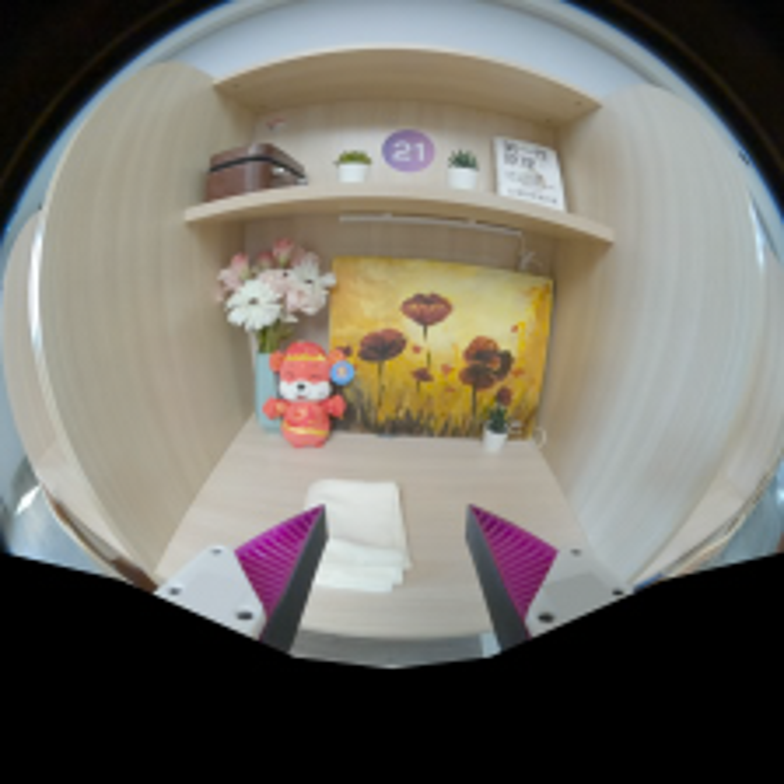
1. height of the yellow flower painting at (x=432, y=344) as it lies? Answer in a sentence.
The yellow flower painting at (x=432, y=344) stands 37.2 centimeters high.
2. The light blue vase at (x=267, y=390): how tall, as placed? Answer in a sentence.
The light blue vase at (x=267, y=390) rises 19.6 centimeters from the work surface.
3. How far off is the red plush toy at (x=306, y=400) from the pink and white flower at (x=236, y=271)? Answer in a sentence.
The pink and white flower at (x=236, y=271) and the red plush toy at (x=306, y=400) are 30.0 centimeters apart.
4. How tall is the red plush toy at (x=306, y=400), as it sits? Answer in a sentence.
In this pose, the height of the red plush toy at (x=306, y=400) is 20.6 centimeters.
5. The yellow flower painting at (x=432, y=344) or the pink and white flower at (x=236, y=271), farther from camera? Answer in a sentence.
Looking at the yellow flower painting at (x=432, y=344) and the pink and white flower at (x=236, y=271), the one further back is the yellow flower painting.
